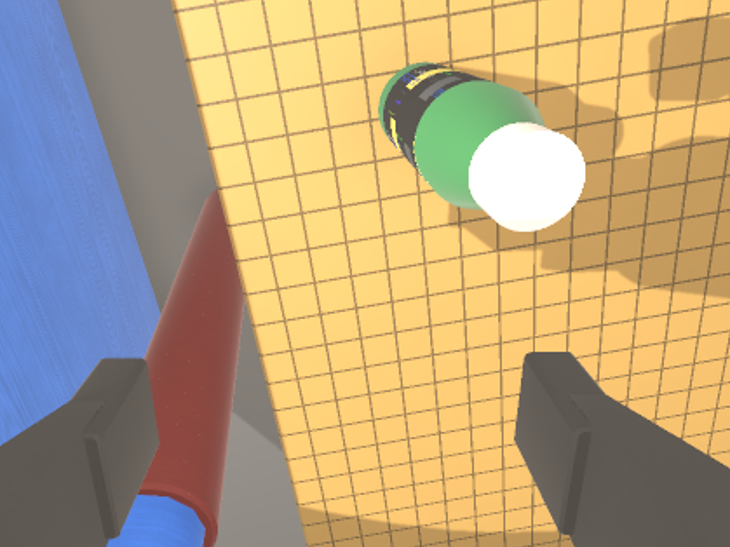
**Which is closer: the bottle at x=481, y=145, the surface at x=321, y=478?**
It's the bottle at x=481, y=145.

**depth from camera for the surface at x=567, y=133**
The camera is 29.8 cm from the surface at x=567, y=133.

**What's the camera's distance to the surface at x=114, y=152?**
Somewhere near 85.9 cm.

